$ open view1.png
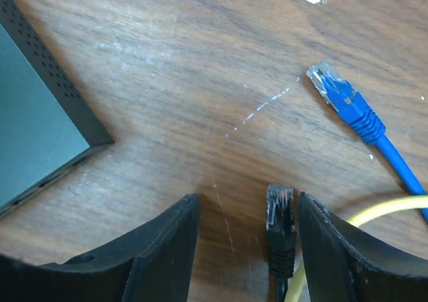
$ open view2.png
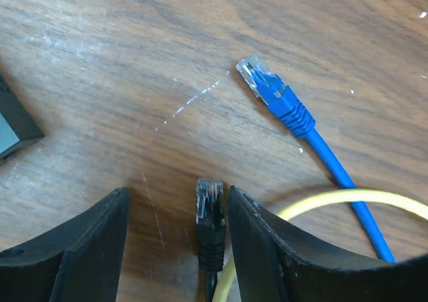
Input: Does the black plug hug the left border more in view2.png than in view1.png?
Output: yes
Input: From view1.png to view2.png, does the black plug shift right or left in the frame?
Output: left
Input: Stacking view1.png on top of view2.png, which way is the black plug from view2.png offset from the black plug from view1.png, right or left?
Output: left
